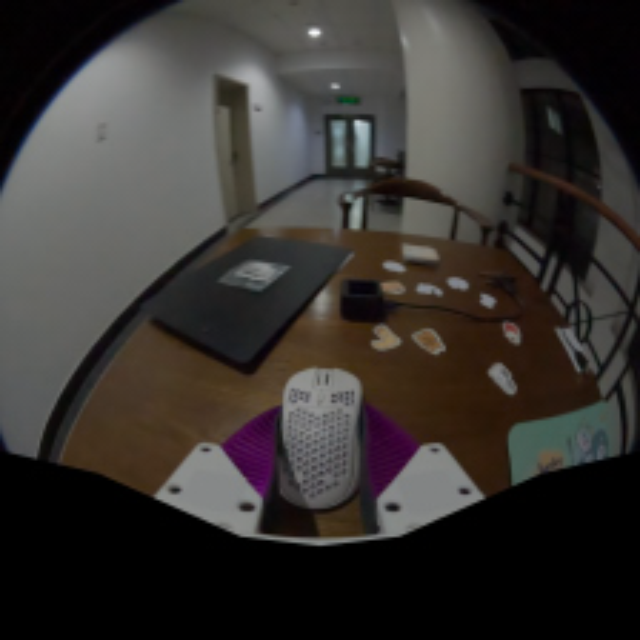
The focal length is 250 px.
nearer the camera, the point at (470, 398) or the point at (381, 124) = point at (470, 398)
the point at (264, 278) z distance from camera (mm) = 391
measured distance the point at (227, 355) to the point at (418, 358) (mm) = 214
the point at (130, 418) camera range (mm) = 196
